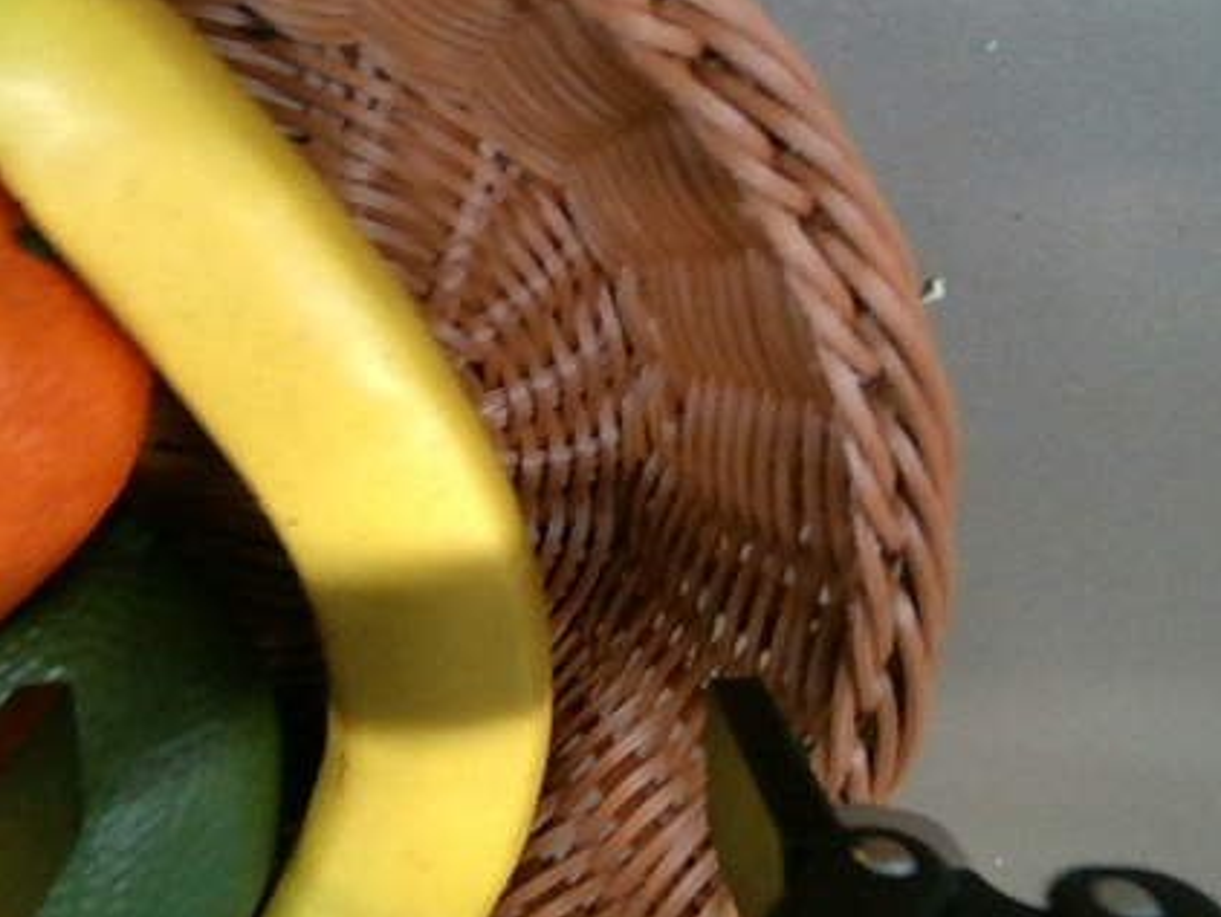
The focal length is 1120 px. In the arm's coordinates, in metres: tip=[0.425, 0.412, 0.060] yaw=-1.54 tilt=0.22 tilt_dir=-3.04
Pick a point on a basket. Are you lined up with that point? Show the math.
Basket: pixel (617, 192)
Spot straight below the gripper: (394, 696)
Gap right in the picture ~ 0.035 m
Gap up in the picture ~ 0.069 m
Picture right, in the arm's axes = (cos(yaw), sin(yaw)) = (cos(-1.54), sin(-1.54)) = (0.031, -1.000)
Picture up, in the arm's axes = (-sin(yaw), cos(yaw)) = (1.000, 0.031)
Move = gap right * picture right + gap up * picture up = 0.035 * (0.031, -1.000) + 0.069 * (1.000, 0.031) = (0.070, -0.033) m
New position = tip + move = (0.425, 0.412) + (0.070, -0.033) = (0.495, 0.379) m
Length of the move = sqrt(0.070**2 + (-0.033)**2) = 0.077 m
Lined up (within 0.02 m)? 0.077 >= 0.02, so no
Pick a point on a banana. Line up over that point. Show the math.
Banana: pixel (122, 134)
Spot straight below the gripper: (394, 696)
Gap right in the picture ~ -0.031 m
Gap up in the picture ~ 0.084 m
Picture right, in the arm's axes = (cos(yaw), sin(yaw)) = (cos(-1.54), sin(-1.54)) = (0.031, -1.000)
Picture up, in the arm's axes = (-sin(yaw), cos(yaw)) = (1.000, 0.031)
Move = gap right * picture right + gap up * picture up = -0.031 * (0.031, -1.000) + 0.084 * (1.000, 0.031) = (0.083, 0.034) m
New position = tip + move = (0.425, 0.412) + (0.083, 0.034) = (0.508, 0.446) m
Length of the move = sqrt(0.083**2 + 0.034**2) = 0.090 m
Already lined up (within 0.02 m)? 0.090 >= 0.02, so no
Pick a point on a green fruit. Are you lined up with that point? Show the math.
Green fruit: pixel (154, 901)
Spot straight below the gripper: (394, 696)
Gap right in the picture ~ -0.036 m
Gap up in the picture ~ -0.029 m
Picture right, in the arm's axes = (cos(yaw), sin(yaw)) = (cos(-1.54), sin(-1.54)) = (0.031, -1.000)
Picture up, in the arm's axes = (-sin(yaw), cos(yaw)) = (1.000, 0.031)
Move = gap right * picture right + gap up * picture up = -0.036 * (0.031, -1.000) + (-0.029) * (1.000, 0.031) = (-0.030, 0.035) m
New position = tip + move = (0.425, 0.412) + (-0.030, 0.035) = (0.395, 0.447) m
Length of the move = sqrt((-0.030)**2 + 0.035**2) = 0.046 m
Lined up (within 0.02 m)? 0.046 >= 0.02, so no
